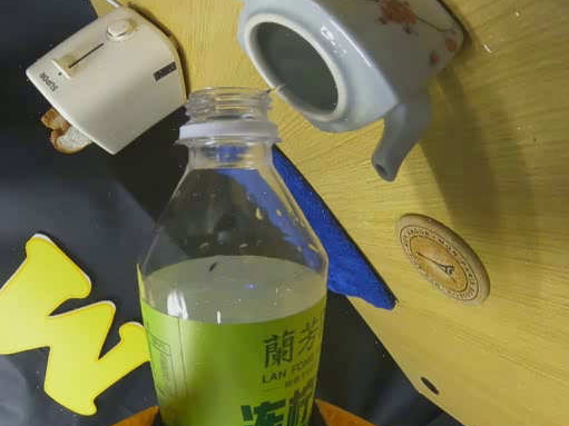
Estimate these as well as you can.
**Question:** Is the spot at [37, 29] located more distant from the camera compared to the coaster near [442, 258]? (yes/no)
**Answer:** yes

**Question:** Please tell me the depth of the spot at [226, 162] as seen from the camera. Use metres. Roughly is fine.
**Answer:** Its depth is about 0.10 m.

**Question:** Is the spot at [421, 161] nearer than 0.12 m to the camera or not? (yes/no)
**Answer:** no

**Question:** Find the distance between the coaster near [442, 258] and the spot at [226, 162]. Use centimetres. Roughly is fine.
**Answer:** ~24 cm

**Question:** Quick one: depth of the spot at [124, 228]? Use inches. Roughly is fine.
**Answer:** It's roughly 21 in from the lens.

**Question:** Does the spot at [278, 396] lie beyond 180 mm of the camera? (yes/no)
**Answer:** no

